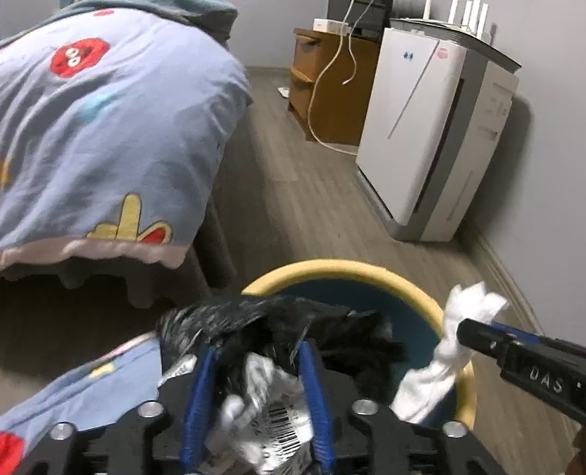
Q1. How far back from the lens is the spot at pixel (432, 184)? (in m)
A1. 0.73 metres.

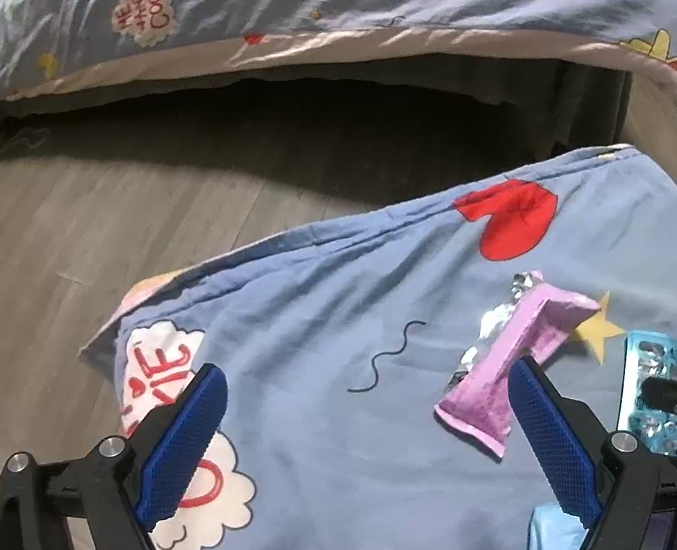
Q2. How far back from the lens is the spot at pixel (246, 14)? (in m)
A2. 0.45 metres.

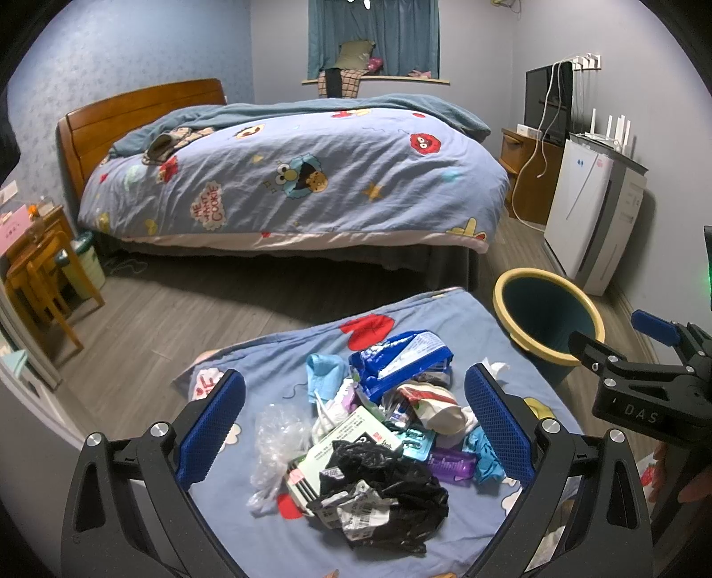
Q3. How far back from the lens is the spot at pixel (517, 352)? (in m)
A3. 0.39 metres.

